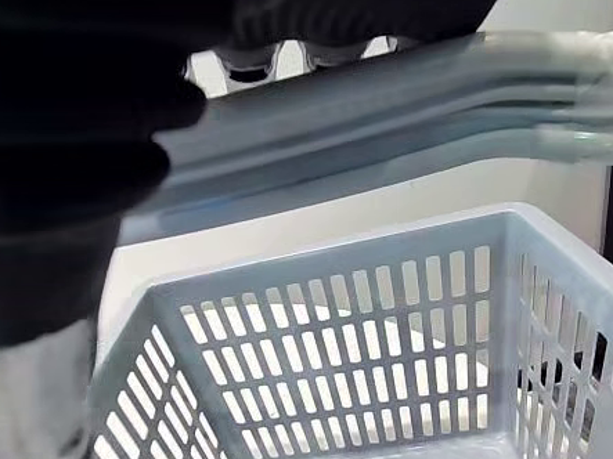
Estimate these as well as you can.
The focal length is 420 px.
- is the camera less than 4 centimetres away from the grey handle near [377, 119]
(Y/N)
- N
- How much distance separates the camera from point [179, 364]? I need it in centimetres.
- I'd estimate 30.9 centimetres.
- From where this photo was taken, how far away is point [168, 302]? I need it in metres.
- About 0.294 metres from the camera.
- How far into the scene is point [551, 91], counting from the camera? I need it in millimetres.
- Depth: 83 millimetres.
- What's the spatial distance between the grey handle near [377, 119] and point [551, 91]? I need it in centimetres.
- I get 3.1 centimetres.
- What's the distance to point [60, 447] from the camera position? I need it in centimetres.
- The camera is 7.6 centimetres from point [60, 447].
